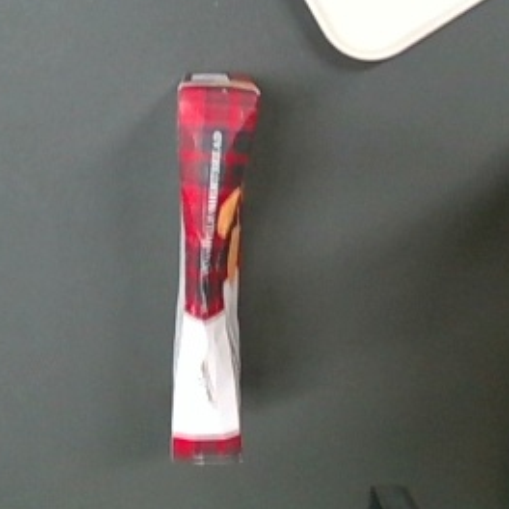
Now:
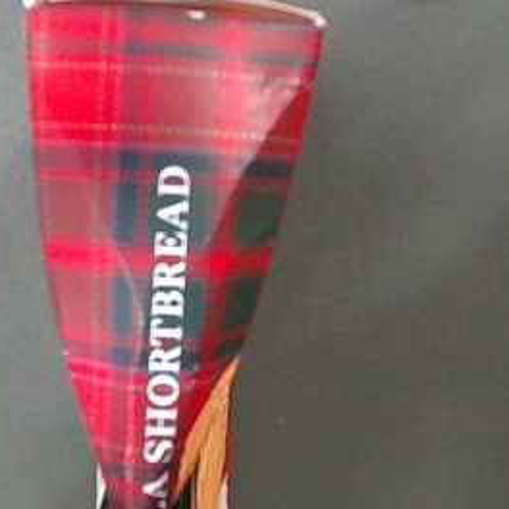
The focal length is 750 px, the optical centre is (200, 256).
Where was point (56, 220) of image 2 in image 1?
[193, 152]
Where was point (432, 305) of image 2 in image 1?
[329, 208]
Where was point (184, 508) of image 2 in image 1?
on the gripper
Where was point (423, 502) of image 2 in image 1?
[315, 299]
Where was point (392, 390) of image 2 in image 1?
[307, 244]
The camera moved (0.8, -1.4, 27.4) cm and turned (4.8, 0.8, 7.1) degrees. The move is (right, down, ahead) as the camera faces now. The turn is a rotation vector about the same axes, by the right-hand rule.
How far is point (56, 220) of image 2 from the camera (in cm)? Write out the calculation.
In image 1: (193, 152)
Lens distortion: small
With the camera's turn undone = (193, 152) rotated by (-4.8, -0.8, -7.1) degrees = (174, 218)
Parallax in x = 174 - 56 = 118 px
Pixels from centre = 174 - 200 = -26 px
Depth = (focal length × move right - pixels from centre × move ahead) / parallax = (750 × 0.8 - (-26) × 27.4) / 118 = (600 - (-712.4)) / 118 = 1312.4 / 118 = 11.1 cm
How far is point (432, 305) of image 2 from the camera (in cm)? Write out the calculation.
In image 1: (329, 208)
Lens distortion: small
With the camera's turn undone = (329, 208) rotated by (-4.8, -0.8, -7.1) degrees = (315, 256)
Parallax in x = 315 - 432 = -117 px
Pixels from centre = 315 - 200 = 115 px
Depth = (focal length × move right - pixels from centre × move ahead) / parallax = (750 × 0.8 - 115 × 27.4) / (-117) = (600 - 3151) / (-117) = -2551 / (-117) = 21.8 cm
